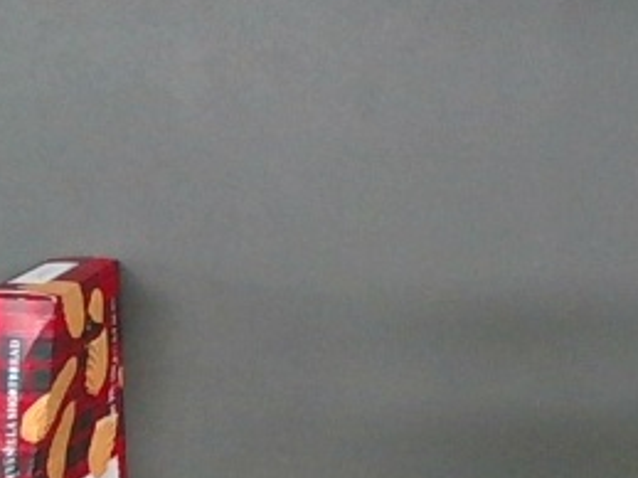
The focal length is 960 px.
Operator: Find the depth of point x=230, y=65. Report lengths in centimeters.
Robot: 53.3 cm.
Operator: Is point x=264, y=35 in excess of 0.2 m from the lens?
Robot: Yes.
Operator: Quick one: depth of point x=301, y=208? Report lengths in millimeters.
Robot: 540 mm.
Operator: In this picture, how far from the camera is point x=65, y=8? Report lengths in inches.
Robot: 21.0 in.
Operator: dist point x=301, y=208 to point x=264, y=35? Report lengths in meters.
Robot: 0.096 m.
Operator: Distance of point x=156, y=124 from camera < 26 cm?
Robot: No.
